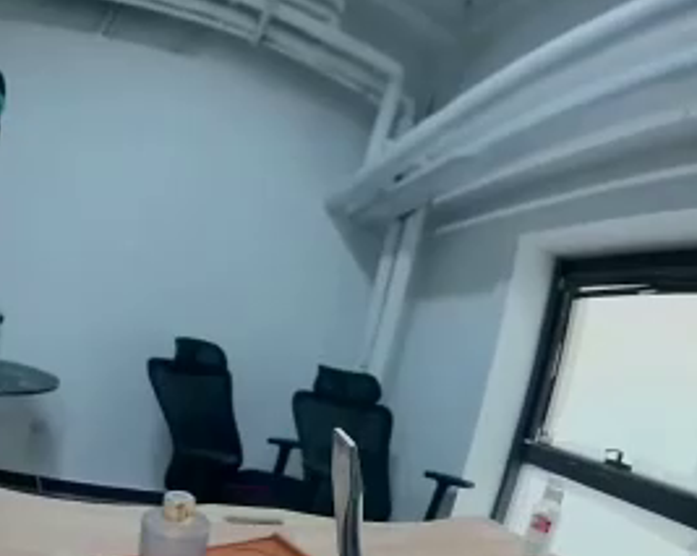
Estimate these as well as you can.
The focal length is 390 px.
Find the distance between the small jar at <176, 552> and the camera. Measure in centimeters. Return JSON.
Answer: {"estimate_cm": 26.6}
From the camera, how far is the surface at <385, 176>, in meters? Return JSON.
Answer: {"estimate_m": 1.982}
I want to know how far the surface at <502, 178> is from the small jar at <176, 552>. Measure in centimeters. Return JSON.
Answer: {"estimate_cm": 188.1}
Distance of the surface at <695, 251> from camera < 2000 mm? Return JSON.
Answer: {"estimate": true}
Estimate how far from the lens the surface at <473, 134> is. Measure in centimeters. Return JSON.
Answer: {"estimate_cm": 155.3}
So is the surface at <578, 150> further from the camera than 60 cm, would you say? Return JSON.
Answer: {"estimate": true}
